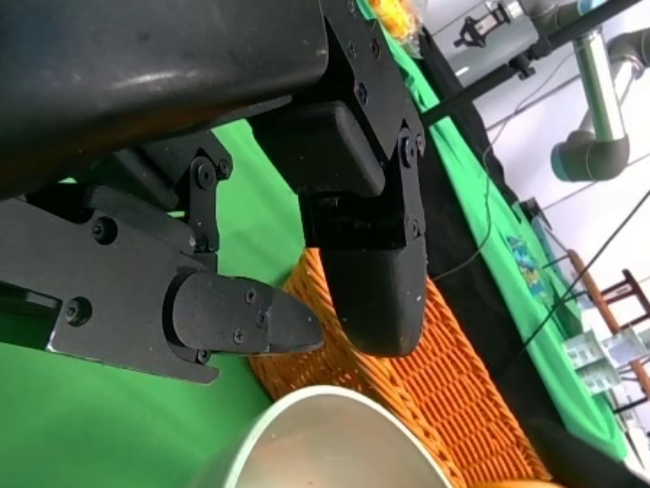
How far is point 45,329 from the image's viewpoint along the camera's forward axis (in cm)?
9.6

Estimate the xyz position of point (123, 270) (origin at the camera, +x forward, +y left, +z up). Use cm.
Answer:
(10.7, 3.7, -0.5)

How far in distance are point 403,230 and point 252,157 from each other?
1.237ft

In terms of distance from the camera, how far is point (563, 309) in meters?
1.132

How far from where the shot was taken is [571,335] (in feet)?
3.642

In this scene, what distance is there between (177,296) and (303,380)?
0.240m

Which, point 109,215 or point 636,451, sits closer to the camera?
point 109,215

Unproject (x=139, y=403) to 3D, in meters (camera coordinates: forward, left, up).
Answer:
(0.280, 0.091, -0.078)

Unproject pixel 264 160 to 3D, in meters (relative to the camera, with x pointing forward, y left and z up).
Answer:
(0.521, 0.055, 0.077)

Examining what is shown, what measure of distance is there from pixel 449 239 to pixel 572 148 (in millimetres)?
709

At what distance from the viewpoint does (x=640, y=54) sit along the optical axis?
1514mm

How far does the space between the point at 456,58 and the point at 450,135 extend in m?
0.674

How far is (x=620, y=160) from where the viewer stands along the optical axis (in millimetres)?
1387

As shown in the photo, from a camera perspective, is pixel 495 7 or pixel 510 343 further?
pixel 495 7

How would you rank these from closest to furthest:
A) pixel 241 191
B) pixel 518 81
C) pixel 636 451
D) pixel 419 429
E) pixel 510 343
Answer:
pixel 419 429 < pixel 241 191 < pixel 510 343 < pixel 636 451 < pixel 518 81

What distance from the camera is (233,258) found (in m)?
0.404

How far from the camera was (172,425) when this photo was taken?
290mm

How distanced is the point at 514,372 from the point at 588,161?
708 mm

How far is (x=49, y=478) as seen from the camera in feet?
0.744

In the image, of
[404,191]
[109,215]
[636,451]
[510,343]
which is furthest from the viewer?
[636,451]

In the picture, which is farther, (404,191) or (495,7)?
(495,7)

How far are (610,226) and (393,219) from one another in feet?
6.544

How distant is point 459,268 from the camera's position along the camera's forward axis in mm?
955
